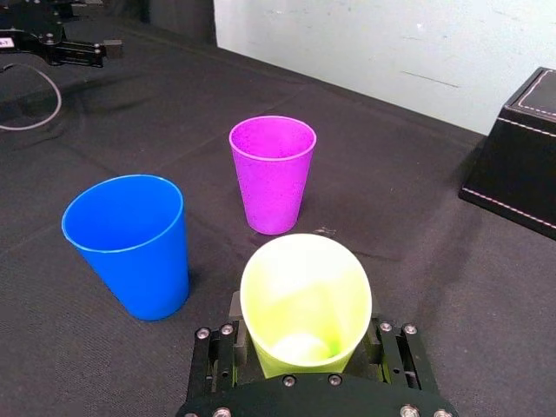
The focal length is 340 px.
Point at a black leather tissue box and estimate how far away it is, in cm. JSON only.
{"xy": [520, 157], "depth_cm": 27.8}
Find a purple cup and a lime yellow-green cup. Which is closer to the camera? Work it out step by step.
Purple cup: at (270, 173), depth ≈ 23.4 cm
Lime yellow-green cup: at (305, 304), depth ≈ 19.0 cm
Comparison: 19.0 < 23.4
Closer to the camera: lime yellow-green cup
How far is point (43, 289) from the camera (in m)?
0.242
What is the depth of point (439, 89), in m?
0.674
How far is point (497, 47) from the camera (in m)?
0.577
